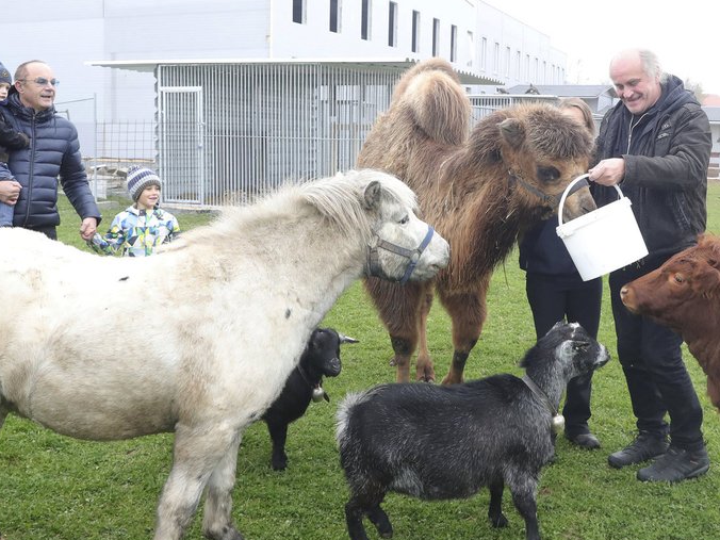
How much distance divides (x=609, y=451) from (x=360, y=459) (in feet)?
7.15

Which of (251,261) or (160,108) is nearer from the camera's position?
(251,261)

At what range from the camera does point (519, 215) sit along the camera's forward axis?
5008 mm

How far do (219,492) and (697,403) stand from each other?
297cm

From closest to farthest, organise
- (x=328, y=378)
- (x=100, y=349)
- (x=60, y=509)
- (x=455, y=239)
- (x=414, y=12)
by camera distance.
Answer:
(x=100, y=349), (x=60, y=509), (x=455, y=239), (x=328, y=378), (x=414, y=12)

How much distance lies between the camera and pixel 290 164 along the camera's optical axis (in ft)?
58.3

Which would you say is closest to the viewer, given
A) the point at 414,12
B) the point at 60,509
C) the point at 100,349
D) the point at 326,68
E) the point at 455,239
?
the point at 100,349

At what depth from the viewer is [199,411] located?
3048 millimetres

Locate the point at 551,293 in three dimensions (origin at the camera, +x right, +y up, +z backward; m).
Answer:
(1.30, -0.16, -5.02)

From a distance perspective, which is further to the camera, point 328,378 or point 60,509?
point 328,378

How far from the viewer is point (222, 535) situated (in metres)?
3.71

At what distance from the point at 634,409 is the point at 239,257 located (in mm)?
3154

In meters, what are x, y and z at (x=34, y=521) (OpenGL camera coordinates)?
(-1.73, -1.34, -4.02)

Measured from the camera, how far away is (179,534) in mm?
3140

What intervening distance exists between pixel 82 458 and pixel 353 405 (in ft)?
6.62

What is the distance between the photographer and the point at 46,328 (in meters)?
2.96

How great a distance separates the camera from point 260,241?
3305 mm

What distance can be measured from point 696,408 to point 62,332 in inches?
146

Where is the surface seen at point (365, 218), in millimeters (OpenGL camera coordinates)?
(27, 233, -3354)

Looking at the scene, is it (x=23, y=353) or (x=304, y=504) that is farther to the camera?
(x=304, y=504)

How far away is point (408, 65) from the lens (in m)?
15.4

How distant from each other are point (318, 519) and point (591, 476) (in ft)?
5.78

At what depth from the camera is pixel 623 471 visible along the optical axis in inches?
186
